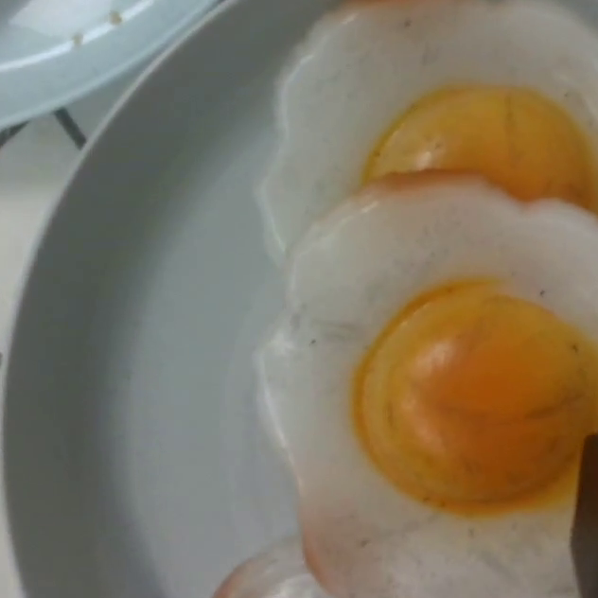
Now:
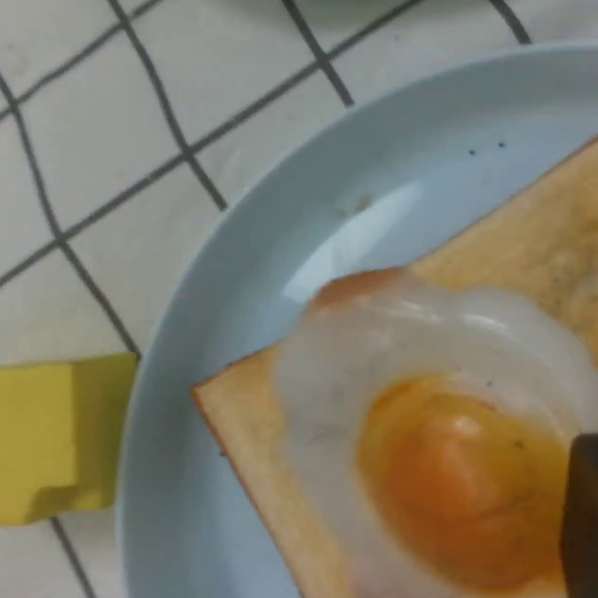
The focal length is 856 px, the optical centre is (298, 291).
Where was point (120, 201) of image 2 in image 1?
out of view
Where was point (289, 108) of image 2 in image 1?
out of view
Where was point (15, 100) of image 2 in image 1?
out of view
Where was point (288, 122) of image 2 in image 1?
out of view
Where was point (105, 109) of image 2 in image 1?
out of view
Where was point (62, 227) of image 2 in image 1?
out of view
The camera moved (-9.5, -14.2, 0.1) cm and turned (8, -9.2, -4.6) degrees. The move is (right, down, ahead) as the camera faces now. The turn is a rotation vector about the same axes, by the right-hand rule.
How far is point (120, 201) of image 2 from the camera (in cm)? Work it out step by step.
In image 1: out of view, so can't triangulate
Depth ≈ 23.6 cm
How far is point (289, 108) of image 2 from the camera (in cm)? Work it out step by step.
In image 1: out of view, so can't triangulate
Depth ≈ 22.2 cm
